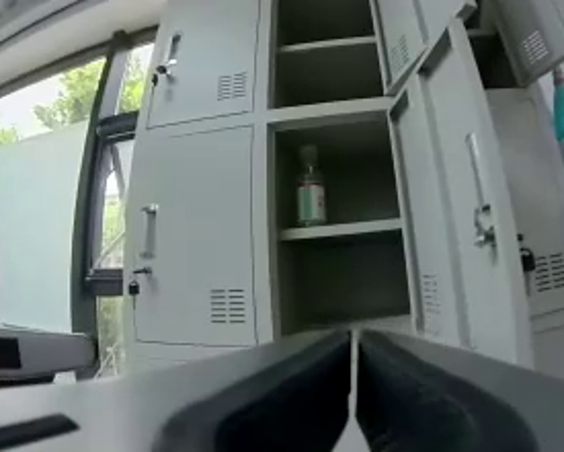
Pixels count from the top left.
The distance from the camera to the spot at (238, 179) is 601 millimeters.
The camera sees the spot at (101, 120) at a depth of 1648 millimeters.
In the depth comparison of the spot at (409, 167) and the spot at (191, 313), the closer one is the spot at (409, 167).
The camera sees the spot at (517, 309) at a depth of 252 millimeters.
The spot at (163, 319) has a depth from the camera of 606 millimeters.
